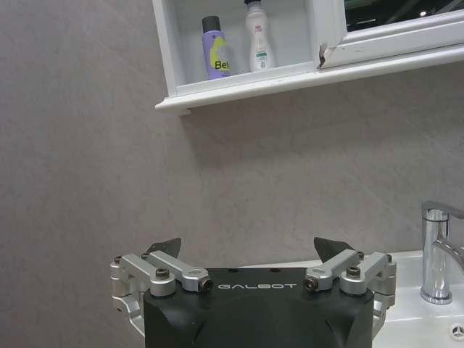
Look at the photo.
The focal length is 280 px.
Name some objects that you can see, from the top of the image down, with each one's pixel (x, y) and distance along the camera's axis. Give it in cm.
- white wall cabinet: [312, 44], 53.6 cm
- white plastic bottle: [262, 54], 53.8 cm
- purple spray can: [217, 61], 53.4 cm
- chrome faucet: [438, 249], 51.2 cm
- white sink: [413, 322], 50.5 cm

